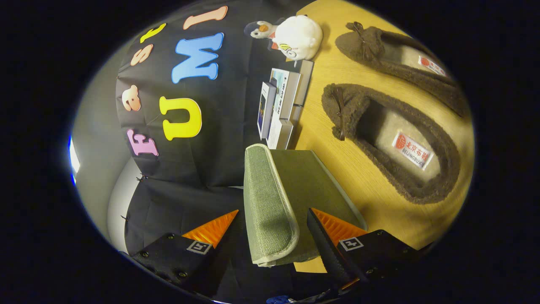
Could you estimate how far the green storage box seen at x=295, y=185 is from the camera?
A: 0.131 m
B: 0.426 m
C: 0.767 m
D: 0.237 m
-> D
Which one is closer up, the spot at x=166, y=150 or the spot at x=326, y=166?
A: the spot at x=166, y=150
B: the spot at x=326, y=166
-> B
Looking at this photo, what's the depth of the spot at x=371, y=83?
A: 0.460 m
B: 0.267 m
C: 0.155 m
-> C
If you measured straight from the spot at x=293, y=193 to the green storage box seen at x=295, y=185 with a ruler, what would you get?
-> 0.019 m
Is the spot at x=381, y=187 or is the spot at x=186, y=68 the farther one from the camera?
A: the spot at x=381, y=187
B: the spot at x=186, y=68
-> B
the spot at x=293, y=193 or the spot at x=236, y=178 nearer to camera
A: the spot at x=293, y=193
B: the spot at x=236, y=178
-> A
